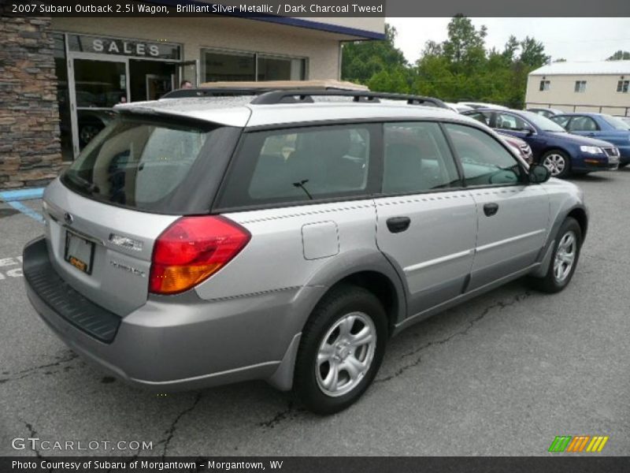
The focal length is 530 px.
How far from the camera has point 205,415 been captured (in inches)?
114

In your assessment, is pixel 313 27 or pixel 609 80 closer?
pixel 313 27

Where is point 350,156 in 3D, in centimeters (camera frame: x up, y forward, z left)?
(45, 296, -20)

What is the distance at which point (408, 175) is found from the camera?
325cm

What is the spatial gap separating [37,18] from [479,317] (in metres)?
7.99

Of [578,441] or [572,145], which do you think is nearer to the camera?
[578,441]

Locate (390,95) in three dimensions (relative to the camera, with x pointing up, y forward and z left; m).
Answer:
(0.93, 3.49, -0.50)

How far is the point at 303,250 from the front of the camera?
2.53 m

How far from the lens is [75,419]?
9.14 ft

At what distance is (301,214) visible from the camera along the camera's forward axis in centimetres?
257

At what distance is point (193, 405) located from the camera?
117 inches

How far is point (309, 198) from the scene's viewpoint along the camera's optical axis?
2.69m

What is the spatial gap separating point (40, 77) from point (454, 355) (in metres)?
7.91

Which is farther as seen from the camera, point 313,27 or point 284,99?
point 313,27

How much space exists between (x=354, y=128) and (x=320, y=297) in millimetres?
1016

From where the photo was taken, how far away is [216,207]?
236cm

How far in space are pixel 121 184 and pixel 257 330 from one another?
39.0 inches

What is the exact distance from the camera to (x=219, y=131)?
248 cm

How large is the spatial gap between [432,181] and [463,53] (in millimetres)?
65719

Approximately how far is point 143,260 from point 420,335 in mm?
2360

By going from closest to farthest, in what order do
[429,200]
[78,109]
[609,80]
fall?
[429,200], [78,109], [609,80]

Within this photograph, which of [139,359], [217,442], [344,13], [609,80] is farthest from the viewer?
[609,80]

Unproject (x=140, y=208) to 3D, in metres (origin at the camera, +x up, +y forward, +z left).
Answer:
(0.13, 2.40, 0.79)
